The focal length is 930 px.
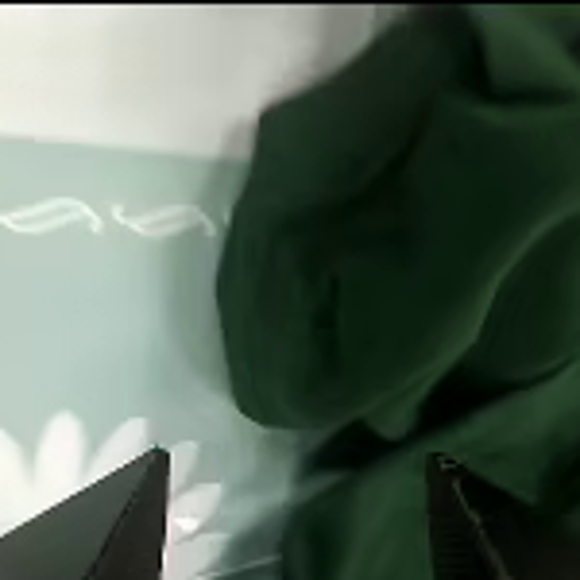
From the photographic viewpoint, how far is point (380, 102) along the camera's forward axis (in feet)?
0.90

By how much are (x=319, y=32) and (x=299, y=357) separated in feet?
0.31

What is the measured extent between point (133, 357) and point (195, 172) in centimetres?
5.3

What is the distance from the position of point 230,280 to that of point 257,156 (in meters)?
0.04

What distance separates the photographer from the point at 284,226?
26.8cm

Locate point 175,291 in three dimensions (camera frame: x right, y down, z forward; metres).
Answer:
(-0.031, 0.001, 0.258)

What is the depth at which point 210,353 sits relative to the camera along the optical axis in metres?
0.27

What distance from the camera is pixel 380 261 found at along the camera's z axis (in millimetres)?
266

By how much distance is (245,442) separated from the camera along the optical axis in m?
0.28

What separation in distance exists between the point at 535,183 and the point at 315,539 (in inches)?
5.19

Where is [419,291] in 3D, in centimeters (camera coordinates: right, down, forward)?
(3.6, 0.1, 26.1)

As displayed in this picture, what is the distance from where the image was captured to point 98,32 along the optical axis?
23.3cm

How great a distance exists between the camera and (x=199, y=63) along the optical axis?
250 millimetres

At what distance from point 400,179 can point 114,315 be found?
92mm

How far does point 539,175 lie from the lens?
0.26 meters

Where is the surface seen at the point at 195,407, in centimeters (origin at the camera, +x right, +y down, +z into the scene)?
(-2.8, 3.4, 27.0)

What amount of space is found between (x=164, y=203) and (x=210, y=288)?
2.9 centimetres

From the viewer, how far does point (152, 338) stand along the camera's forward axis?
0.26 m
